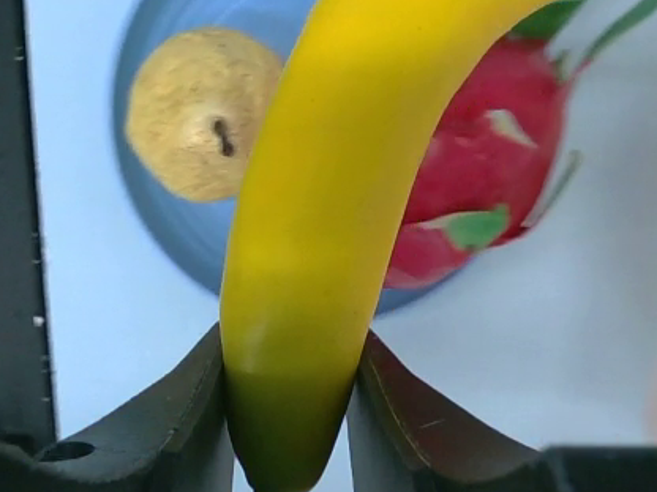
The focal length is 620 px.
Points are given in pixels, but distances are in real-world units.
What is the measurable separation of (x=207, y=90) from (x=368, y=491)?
165 mm

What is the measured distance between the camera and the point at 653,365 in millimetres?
349

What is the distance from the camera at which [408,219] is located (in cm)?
23.0

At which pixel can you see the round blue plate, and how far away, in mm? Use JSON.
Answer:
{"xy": [152, 18], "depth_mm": 280}

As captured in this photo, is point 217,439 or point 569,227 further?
point 569,227

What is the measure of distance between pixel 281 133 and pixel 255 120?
0.14 metres

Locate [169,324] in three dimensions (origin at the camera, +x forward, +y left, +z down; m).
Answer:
(0.323, 0.085, 0.041)

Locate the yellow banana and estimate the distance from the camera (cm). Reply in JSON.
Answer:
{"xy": [362, 115], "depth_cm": 9.6}

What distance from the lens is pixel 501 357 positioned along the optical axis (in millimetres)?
342

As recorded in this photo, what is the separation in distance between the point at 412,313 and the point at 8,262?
0.698 feet

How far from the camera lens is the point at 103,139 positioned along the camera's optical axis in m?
0.30

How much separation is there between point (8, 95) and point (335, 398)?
0.26 metres

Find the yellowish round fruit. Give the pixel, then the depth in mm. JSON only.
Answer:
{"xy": [199, 114], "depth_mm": 220}

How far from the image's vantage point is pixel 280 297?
0.10 metres

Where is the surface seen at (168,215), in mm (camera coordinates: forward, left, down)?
(296, 79, -16)

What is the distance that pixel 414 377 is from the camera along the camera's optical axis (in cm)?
10.5

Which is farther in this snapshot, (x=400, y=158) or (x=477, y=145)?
(x=477, y=145)

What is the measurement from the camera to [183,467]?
7.2 cm

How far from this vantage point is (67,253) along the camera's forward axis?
0.31m

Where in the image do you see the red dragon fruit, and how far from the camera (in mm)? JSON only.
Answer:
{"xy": [488, 155], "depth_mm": 220}

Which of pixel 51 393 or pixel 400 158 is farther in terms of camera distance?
pixel 51 393
